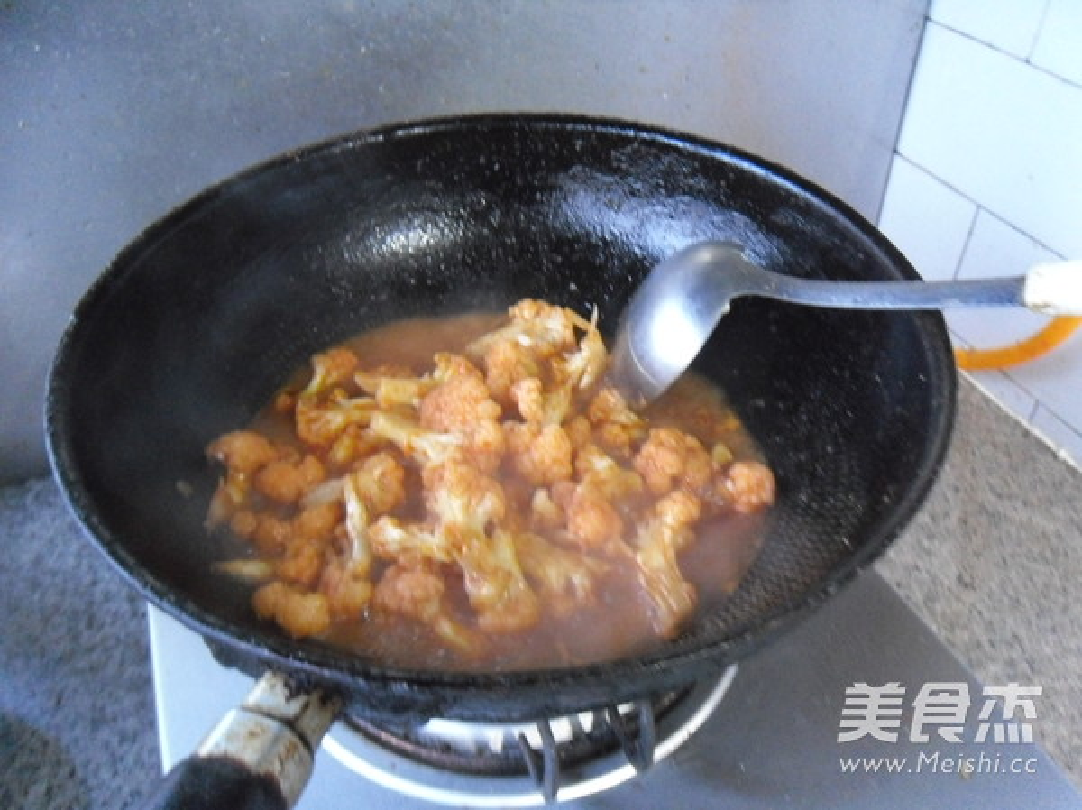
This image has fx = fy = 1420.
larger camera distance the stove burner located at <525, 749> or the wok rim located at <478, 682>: stove burner
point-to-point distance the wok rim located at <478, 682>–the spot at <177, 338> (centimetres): 23.2
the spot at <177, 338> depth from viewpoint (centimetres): 57.7
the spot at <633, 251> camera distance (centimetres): 64.7
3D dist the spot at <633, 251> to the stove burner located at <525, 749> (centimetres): 24.1
